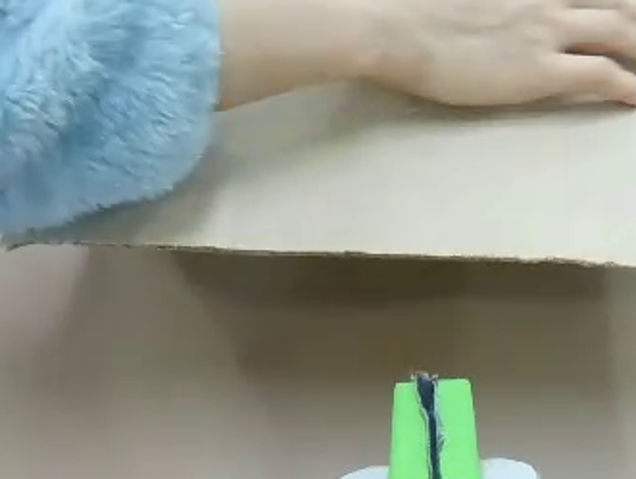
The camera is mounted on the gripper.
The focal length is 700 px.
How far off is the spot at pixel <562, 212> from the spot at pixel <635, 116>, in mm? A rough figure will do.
Roughly 75 millimeters
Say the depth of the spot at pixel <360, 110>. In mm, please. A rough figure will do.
Roughly 283 millimeters
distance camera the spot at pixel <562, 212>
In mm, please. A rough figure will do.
Roughly 243 millimeters
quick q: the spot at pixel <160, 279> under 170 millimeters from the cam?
No
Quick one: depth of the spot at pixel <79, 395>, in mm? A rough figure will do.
Roughly 319 millimeters
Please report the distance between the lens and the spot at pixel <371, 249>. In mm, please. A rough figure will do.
Roughly 235 millimeters
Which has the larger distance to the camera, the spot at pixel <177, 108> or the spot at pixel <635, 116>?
The spot at pixel <635, 116>
